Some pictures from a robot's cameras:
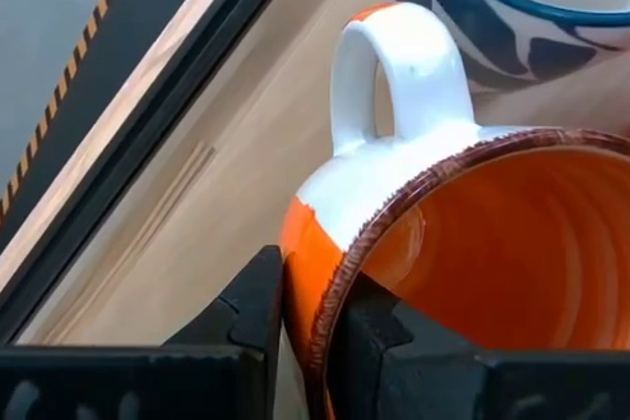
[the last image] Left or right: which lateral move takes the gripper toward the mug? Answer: right
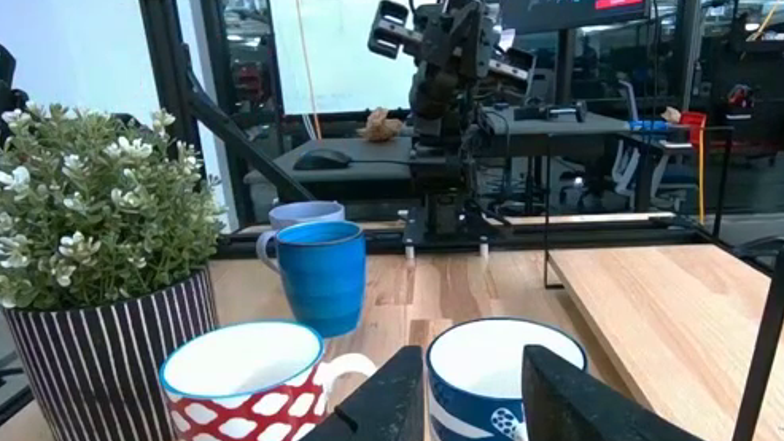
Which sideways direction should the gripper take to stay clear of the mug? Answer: right
